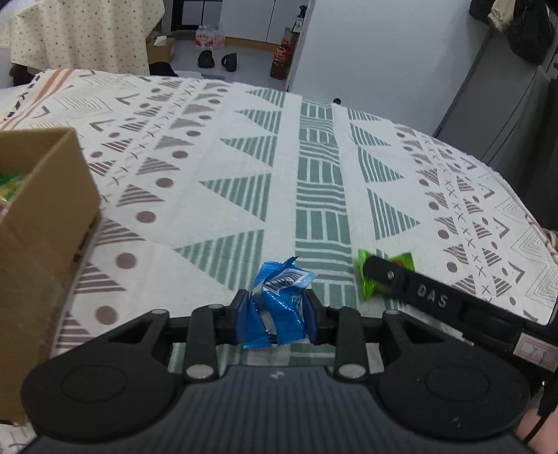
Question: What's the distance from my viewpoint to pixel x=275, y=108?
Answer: About 0.385 metres.

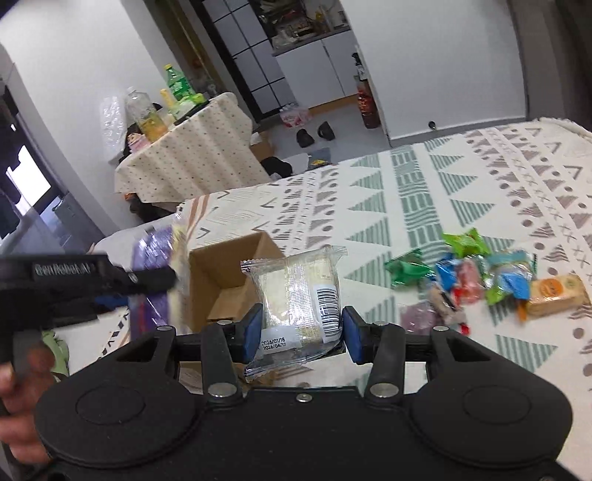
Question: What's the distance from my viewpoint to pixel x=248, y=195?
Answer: About 0.728 metres.

